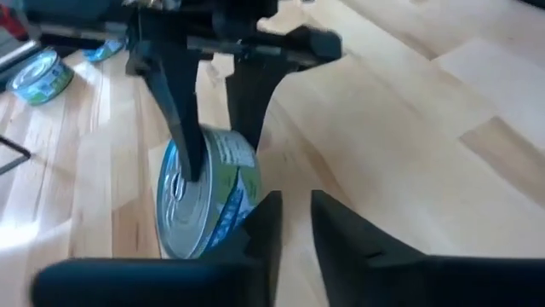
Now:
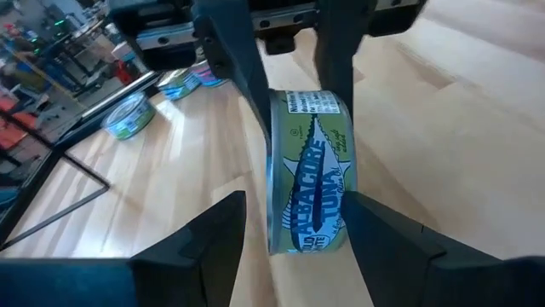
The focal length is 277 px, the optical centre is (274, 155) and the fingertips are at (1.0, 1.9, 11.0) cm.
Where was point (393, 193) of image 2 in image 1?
[306, 156]
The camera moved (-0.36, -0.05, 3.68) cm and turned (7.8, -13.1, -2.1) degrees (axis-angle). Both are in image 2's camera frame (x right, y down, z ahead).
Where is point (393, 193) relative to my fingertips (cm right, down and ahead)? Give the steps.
In image 1: (306, 156)
Lens distortion: too large to triangulate
Depth ≈ 17.1 cm
Right of the camera = (x - centre x) · depth / focal length = (393 - 274) · 17.1 / 277 = 7.3 cm
Down from the camera = (y - centre y) · depth / focal length = (193 - 155) · 17.1 / 277 = 2.3 cm
Offset = (right, down, depth) - fingertips = (7.3, 2.3, 17.1) - (1.0, 1.9, 11.0) = (6.3, 0.4, 6.1) cm
Is that point where the fingertips would close? no
